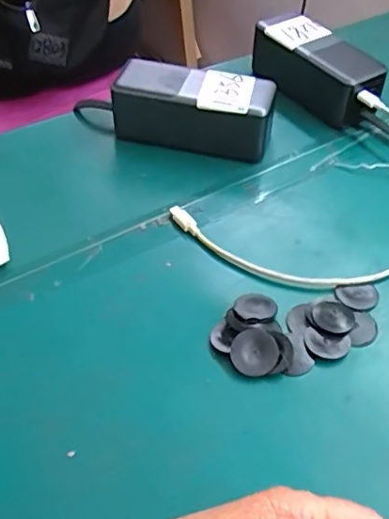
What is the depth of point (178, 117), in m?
0.464
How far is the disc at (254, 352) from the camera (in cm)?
35.4
